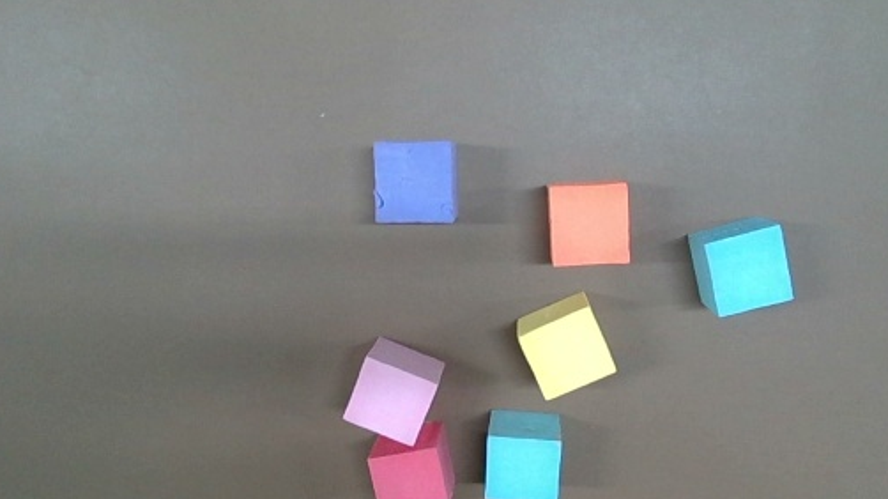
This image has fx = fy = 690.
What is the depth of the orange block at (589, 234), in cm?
52.8
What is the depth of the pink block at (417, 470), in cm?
57.2
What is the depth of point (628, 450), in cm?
61.9
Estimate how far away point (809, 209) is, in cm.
56.5
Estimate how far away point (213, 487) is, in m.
0.645
